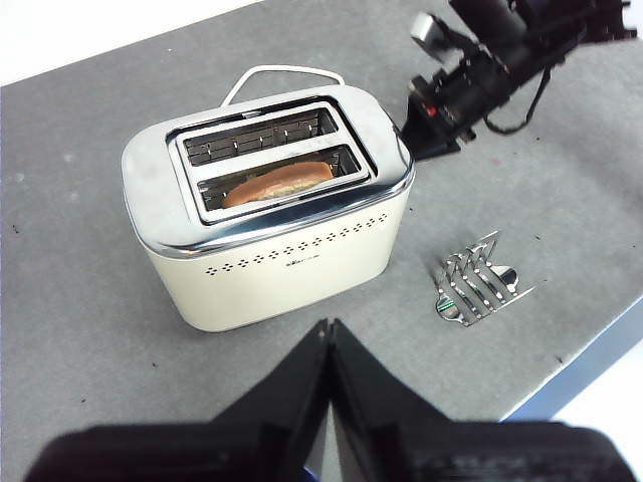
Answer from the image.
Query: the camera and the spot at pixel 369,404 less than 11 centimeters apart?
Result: yes
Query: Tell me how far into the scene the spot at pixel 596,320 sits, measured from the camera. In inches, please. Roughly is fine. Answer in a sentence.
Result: The spot at pixel 596,320 sits 21 inches from the camera.
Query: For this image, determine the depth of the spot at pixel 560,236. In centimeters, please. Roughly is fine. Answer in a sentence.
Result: The depth of the spot at pixel 560,236 is 59 centimeters.
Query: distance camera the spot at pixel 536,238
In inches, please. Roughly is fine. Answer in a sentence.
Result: Seen from the camera, the spot at pixel 536,238 lies at a depth of 23 inches.
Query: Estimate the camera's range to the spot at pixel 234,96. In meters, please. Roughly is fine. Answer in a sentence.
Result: From where the picture was taken, the spot at pixel 234,96 is about 0.70 meters away.
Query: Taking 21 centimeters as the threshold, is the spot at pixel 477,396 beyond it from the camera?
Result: yes
